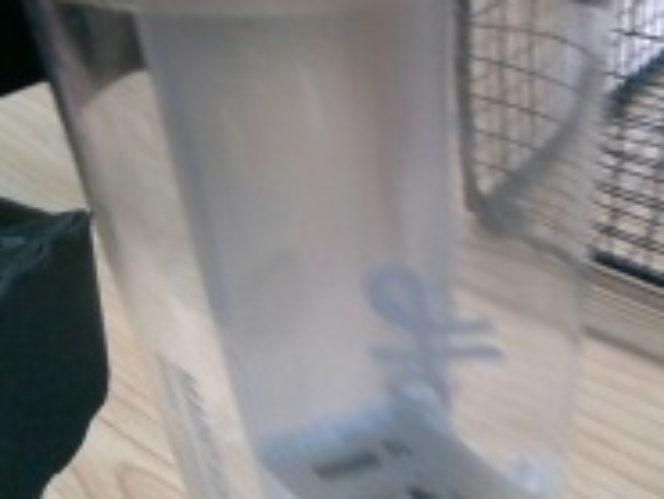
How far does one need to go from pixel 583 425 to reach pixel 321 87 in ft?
0.55

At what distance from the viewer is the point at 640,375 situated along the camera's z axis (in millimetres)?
219

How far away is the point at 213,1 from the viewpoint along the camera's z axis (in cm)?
6.5

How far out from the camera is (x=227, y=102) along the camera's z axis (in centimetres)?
7.1

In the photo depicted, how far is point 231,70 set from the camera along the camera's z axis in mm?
69

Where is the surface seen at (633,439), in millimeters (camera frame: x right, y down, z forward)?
(80, 50, 202)

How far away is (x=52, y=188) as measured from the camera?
360 mm

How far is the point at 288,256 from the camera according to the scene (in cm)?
7.9

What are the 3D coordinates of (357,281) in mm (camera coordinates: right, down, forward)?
(3, 3, 81)

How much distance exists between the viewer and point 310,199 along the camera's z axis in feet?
0.25

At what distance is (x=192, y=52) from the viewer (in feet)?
0.23

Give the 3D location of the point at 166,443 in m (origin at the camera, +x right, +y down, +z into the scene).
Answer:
(-0.044, 0.053, 0.225)

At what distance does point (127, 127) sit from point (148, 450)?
0.527ft

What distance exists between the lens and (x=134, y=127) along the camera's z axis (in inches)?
3.11

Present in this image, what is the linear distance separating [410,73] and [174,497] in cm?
16.8
